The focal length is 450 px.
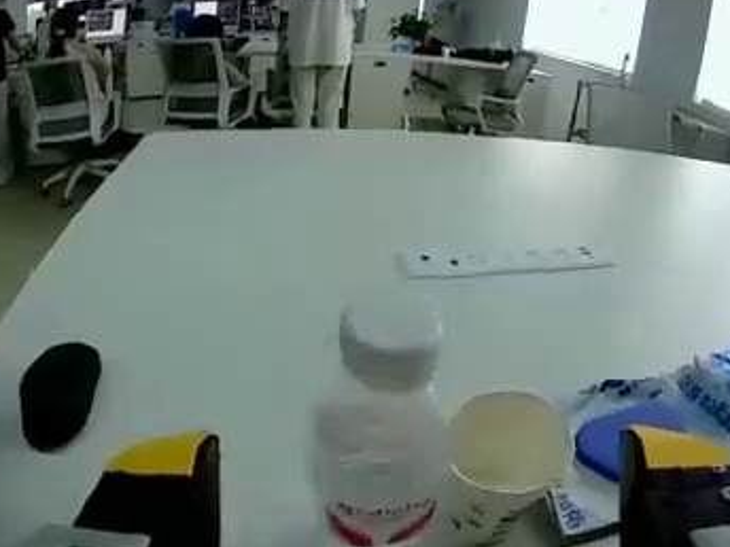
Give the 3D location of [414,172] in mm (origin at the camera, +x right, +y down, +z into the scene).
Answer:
(86, -177, 768)

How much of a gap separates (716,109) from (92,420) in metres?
3.118

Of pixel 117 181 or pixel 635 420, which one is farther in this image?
pixel 117 181

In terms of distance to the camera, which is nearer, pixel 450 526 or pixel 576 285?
pixel 450 526

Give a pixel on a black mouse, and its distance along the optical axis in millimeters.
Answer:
[58, 389], 268 millimeters

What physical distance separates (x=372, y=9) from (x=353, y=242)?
538.4 cm

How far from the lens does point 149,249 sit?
494 mm

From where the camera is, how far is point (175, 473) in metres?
0.087

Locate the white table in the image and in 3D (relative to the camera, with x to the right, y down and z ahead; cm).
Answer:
[281,223], at (-10.9, -6.3, 56.8)

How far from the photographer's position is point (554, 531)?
23.3cm

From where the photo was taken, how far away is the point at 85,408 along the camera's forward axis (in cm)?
27.8

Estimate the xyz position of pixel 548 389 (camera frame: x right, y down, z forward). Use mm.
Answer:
(151, 100, 345)

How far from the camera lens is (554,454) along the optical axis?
21.2cm

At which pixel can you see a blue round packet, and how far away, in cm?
(635, 414), 29.8 cm

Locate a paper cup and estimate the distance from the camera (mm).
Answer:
(510, 463), 239 mm

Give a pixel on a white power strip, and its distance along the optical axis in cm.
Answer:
[495,261], 51.9 cm

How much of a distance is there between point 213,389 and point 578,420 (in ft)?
0.918

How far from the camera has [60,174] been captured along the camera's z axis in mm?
2371

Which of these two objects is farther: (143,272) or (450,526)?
(143,272)

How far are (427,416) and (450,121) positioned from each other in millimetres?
3363

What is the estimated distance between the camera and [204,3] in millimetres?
2555

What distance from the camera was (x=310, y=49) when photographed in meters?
2.338

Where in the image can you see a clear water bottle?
(378, 435)
